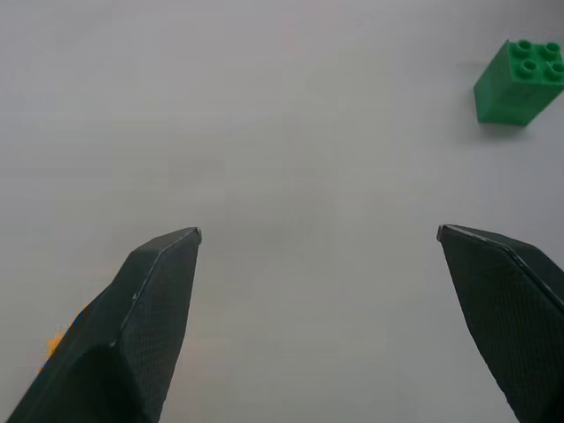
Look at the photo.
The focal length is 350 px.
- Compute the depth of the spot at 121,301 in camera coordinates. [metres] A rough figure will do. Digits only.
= 0.06
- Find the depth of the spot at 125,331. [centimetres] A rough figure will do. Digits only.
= 6
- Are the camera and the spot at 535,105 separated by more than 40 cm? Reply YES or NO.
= NO
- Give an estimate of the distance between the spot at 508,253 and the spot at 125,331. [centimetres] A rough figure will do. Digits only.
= 8
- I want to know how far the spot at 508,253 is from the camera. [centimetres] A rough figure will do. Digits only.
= 7
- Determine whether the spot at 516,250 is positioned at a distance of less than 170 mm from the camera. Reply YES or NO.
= YES
